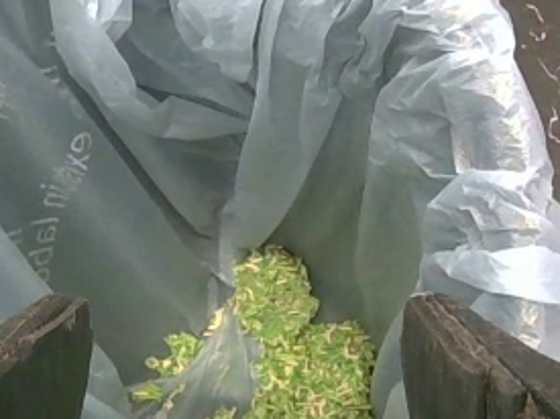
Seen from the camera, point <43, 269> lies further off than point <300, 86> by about 123 mm.
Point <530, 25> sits 456 mm from the camera.
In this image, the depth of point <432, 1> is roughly 171 mm.
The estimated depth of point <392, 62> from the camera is 196 mm.
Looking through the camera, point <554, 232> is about 160 mm away.
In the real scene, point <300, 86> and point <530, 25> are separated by 279 mm, point to point.
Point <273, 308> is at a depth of 394 mm.
